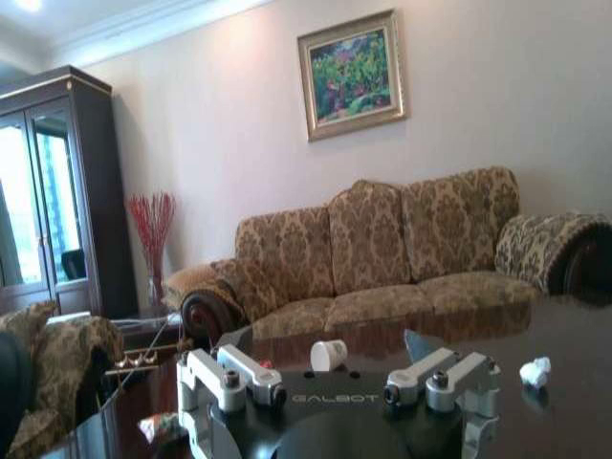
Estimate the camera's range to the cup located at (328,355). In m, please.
~0.88 m.
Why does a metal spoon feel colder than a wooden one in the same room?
Metal conducts heat away from your hand faster than wood does.
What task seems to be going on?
clearing litter off a table
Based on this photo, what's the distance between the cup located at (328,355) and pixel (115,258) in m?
~2.56 m.
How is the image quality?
The photo is slightly soft and grainy, with bright glare at the cabinet's glass doors.
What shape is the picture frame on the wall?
rectangular
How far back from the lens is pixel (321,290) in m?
~2.25 m.
